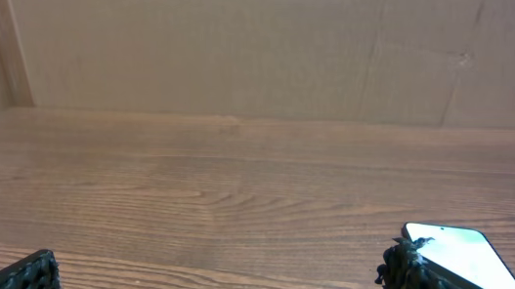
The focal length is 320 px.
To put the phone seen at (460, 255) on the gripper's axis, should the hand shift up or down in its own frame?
down
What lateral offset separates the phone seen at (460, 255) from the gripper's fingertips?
23.8cm to the right
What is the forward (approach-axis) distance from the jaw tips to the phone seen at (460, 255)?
15.8cm
